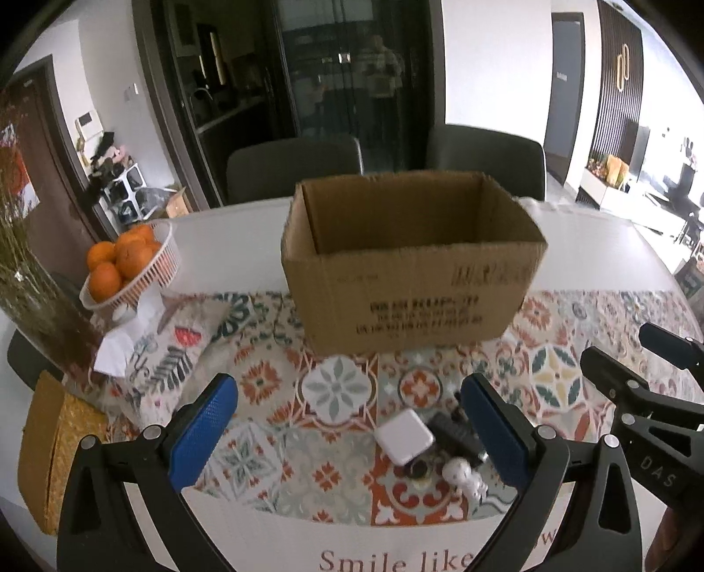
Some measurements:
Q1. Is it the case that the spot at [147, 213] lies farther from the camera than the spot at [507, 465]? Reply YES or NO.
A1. YES

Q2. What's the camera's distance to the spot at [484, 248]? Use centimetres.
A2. 19.0 cm

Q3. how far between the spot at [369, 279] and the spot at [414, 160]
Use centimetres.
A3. 143.3 cm

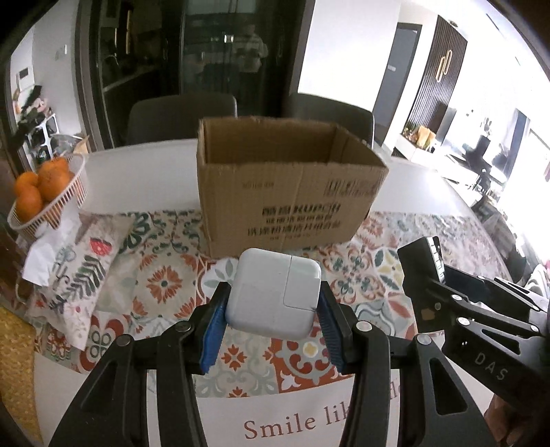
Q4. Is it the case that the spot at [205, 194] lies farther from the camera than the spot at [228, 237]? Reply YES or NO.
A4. NO

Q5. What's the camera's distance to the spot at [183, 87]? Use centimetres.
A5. 108.8 cm

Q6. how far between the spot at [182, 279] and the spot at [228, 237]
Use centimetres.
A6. 9.1 cm

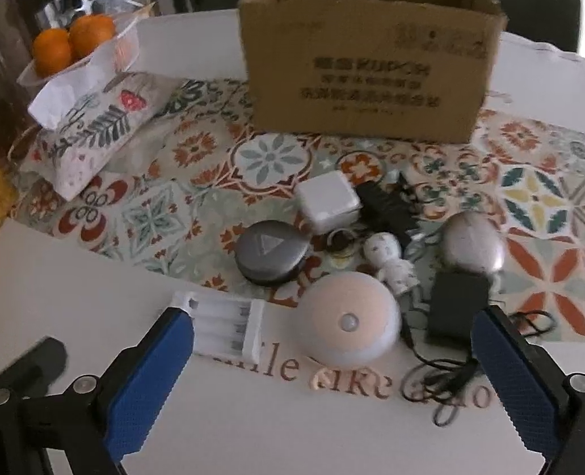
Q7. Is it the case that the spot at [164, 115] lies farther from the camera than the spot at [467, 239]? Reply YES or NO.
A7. YES

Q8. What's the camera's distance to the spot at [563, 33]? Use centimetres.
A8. 52.9 cm

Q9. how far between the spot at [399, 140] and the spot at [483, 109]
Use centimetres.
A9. 13.8 cm

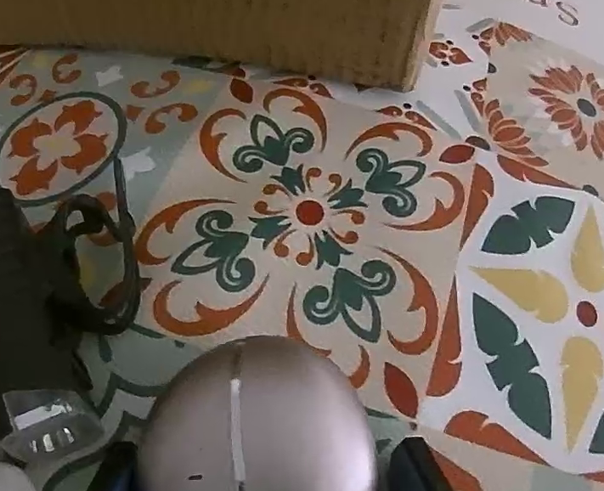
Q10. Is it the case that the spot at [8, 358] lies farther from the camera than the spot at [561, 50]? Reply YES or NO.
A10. NO

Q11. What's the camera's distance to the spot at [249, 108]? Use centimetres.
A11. 17.7 cm

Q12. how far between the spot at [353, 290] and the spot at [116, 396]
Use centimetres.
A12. 7.0 cm

